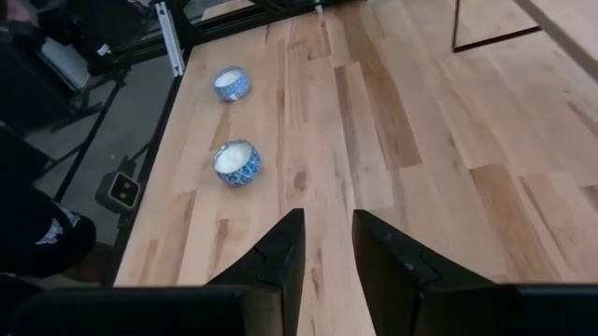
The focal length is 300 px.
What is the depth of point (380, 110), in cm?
43.2
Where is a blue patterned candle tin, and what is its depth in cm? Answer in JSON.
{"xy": [237, 160], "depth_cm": 40.3}
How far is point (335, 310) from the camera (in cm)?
29.6
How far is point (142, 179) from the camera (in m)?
0.474
